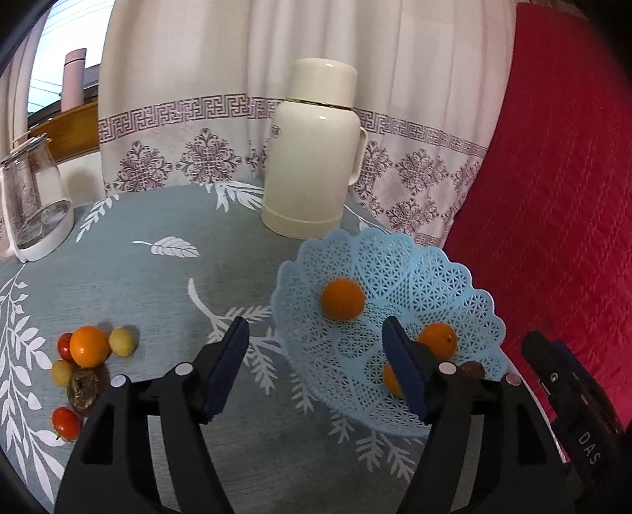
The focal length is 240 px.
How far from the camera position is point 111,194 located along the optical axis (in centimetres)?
36.2

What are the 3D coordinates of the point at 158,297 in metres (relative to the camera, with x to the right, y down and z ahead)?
(-0.158, 0.039, 0.209)

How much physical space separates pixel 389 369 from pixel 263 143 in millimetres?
511

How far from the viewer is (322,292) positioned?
234 mm

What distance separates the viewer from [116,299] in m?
0.193

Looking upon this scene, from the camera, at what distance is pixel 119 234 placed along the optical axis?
27.3 centimetres

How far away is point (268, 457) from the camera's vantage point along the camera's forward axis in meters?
0.121

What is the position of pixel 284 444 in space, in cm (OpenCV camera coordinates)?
(-2.0, 12.6, 13.1)

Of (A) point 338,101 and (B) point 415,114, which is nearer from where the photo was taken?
(A) point 338,101

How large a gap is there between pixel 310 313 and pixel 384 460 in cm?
14.0

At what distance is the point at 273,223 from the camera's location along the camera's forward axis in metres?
0.336

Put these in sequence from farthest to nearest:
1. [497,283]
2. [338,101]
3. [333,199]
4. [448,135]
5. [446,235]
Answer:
[446,235]
[497,283]
[448,135]
[333,199]
[338,101]

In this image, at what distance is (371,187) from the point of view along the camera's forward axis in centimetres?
56.9

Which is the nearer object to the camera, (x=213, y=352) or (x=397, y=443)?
(x=213, y=352)

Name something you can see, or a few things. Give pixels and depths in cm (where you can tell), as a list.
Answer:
- light blue lattice basket (414, 272): 26.5 cm
- glass kettle (34, 201)
- cream thermos (314, 158): 28.0 cm
- round table (166, 284): 22.4 cm

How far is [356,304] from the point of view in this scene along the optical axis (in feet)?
0.694

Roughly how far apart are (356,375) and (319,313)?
0.067 meters

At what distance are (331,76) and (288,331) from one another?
0.280m
